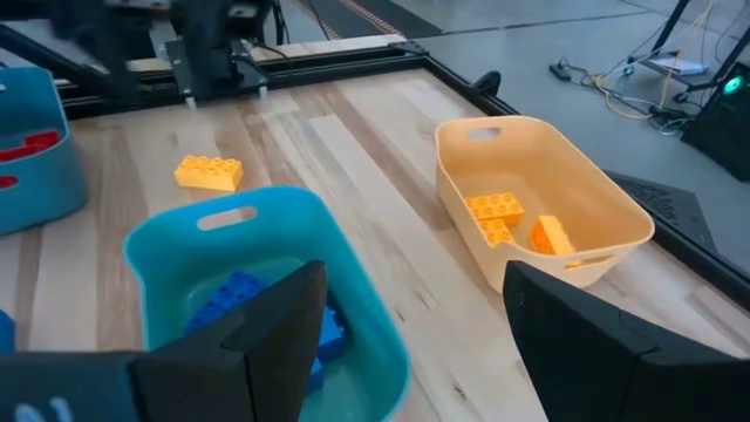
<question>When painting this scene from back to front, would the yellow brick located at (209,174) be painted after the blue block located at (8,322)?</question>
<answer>No.</answer>
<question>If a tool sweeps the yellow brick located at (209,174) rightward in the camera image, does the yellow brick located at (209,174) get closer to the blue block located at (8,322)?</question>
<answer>No.</answer>
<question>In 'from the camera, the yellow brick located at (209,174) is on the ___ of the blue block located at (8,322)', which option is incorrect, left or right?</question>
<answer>Left.</answer>
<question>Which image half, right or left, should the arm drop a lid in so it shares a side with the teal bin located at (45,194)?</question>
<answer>Left.</answer>
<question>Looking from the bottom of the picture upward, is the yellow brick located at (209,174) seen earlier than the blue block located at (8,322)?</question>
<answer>No.</answer>
